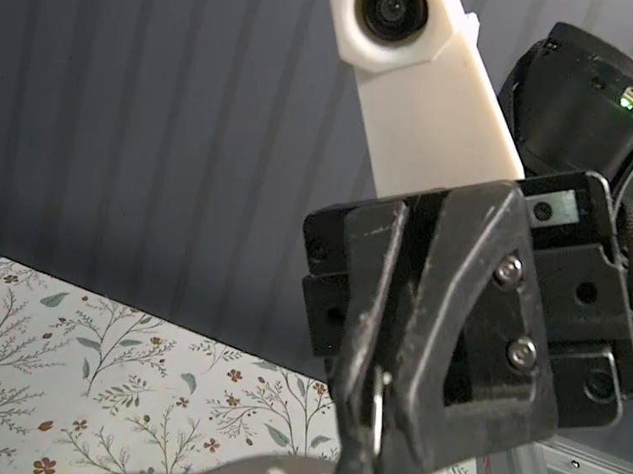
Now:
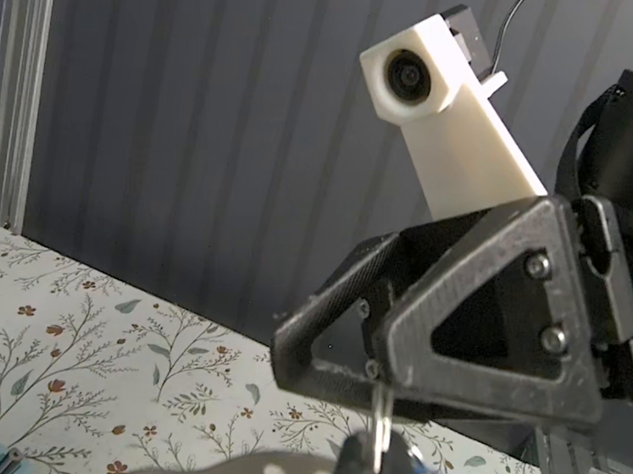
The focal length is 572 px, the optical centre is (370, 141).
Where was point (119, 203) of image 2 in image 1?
[44, 193]
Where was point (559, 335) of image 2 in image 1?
moved
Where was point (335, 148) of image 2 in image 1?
[272, 134]
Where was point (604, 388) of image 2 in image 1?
moved
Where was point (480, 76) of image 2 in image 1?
moved
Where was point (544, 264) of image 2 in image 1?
moved
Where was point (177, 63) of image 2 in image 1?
[105, 47]
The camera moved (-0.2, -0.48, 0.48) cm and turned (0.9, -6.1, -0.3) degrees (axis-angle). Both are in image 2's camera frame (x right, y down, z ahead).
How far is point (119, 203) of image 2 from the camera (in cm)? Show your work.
In image 1: (44, 193)
Lens distortion: small
With the camera's turn undone = (44, 193) rotated by (-0.9, 6.1, 0.3) degrees = (120, 198)
Shift in y = 198 − 203 = -5 px, too small to triangulate
Estimated depth ≈ 73.0 cm
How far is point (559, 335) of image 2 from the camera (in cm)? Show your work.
In image 1: it moved, so can't triangulate
Estimated depth ≈ 17.9 cm
